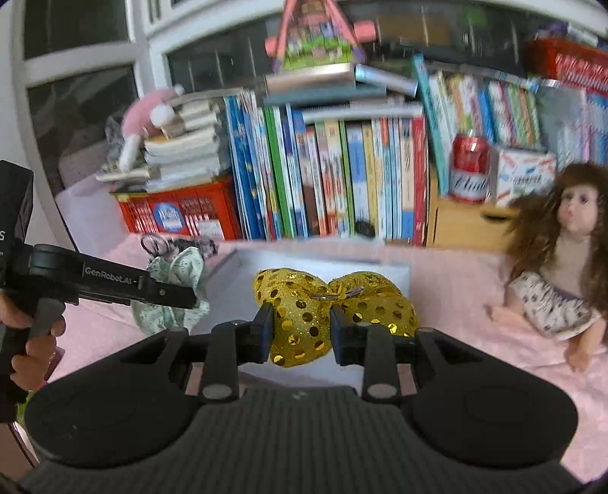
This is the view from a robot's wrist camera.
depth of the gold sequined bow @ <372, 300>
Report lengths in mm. 154 mm
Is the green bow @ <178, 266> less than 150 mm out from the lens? No
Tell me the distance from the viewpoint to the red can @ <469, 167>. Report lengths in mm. 370 mm
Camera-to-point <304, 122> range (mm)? 464 mm
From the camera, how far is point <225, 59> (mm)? 701 mm
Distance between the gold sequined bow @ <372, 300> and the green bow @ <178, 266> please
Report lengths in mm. 162 mm
